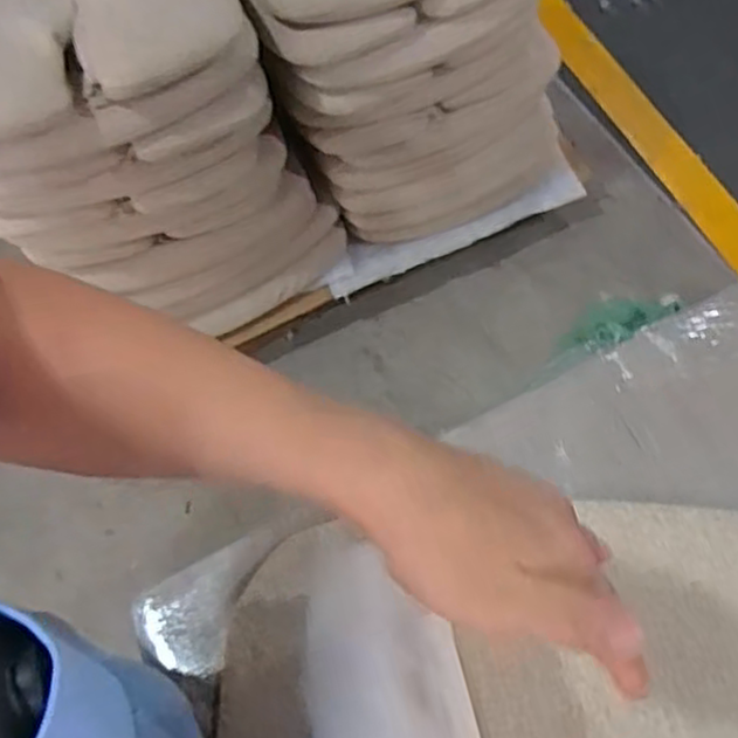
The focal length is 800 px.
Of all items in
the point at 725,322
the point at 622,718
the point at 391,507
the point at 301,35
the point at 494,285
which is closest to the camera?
the point at 391,507

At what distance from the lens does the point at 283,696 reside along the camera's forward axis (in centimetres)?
60.8

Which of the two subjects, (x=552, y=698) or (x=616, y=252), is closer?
(x=552, y=698)

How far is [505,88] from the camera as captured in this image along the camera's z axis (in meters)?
1.318

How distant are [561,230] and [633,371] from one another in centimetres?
103.9

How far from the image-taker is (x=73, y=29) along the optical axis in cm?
101.4

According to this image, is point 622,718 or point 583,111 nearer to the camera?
point 622,718

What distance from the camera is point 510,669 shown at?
1.995 feet

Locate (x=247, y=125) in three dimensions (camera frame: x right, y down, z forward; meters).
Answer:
(-0.169, -0.352, 1.106)

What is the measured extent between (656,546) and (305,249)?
37.29 inches

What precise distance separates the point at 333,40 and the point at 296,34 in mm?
53

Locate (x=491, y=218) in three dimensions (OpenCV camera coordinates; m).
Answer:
(0.244, -0.311, 1.542)

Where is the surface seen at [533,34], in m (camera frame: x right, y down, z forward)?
(0.270, -0.555, 1.233)

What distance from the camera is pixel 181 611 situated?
65.6cm

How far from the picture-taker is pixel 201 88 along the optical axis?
103.0 cm

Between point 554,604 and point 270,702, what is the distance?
325 millimetres

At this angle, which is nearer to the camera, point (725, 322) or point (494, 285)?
point (725, 322)

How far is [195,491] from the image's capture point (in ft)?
4.736

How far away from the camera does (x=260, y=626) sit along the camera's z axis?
63.1 cm

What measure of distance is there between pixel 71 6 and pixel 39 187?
24.7 cm

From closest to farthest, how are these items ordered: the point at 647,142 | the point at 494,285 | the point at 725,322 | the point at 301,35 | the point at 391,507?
the point at 391,507 → the point at 725,322 → the point at 301,35 → the point at 494,285 → the point at 647,142

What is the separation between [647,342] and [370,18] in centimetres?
66.3

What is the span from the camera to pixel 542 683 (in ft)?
1.982
